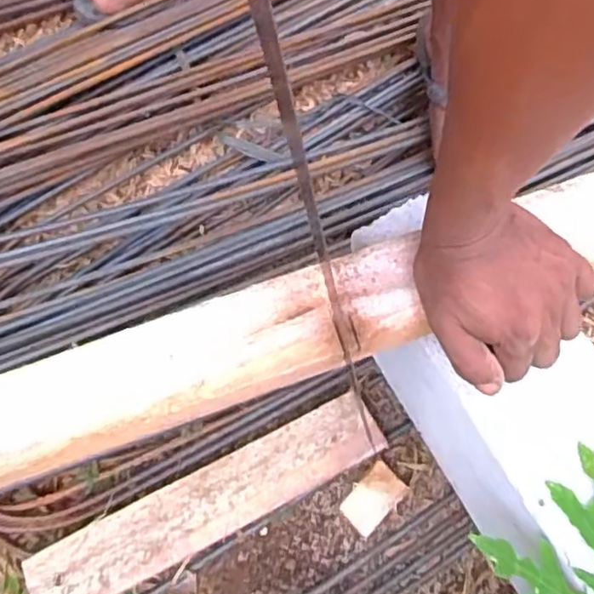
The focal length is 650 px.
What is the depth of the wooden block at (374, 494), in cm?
59.5
